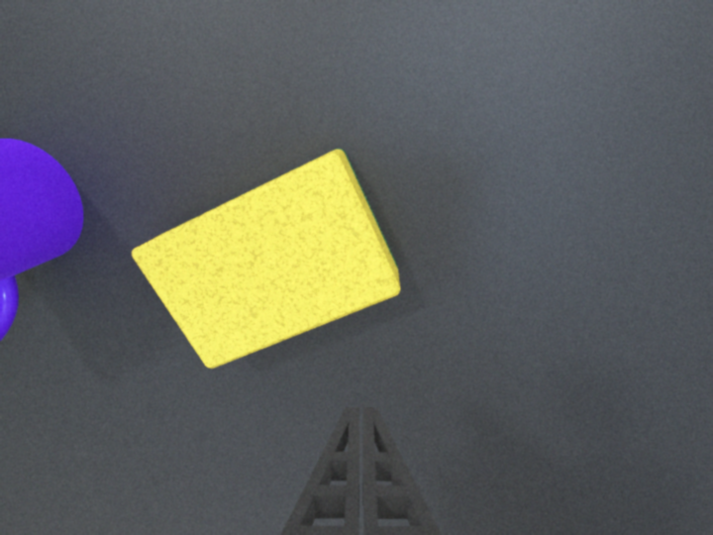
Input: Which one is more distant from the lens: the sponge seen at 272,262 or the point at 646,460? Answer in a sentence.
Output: Out of the sponge seen at 272,262 and the point at 646,460, the one further from the camera is the point at 646,460.
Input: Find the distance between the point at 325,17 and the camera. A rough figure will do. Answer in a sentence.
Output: The camera sees the point at 325,17 at a depth of 18 cm.
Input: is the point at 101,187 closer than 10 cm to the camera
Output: No.
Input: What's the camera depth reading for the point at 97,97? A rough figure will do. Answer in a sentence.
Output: The distance from the camera to the point at 97,97 is 20 cm.
